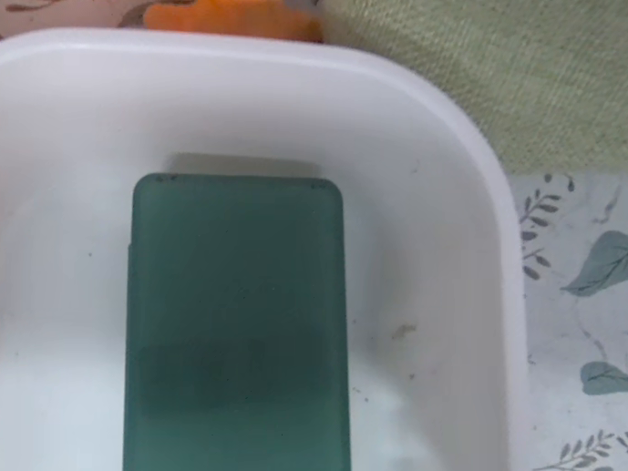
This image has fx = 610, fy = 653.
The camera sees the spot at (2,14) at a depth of 225 mm.
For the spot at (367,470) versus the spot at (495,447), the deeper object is the spot at (367,470).
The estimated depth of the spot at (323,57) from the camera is 174 mm.
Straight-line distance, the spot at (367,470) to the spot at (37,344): 118 mm.
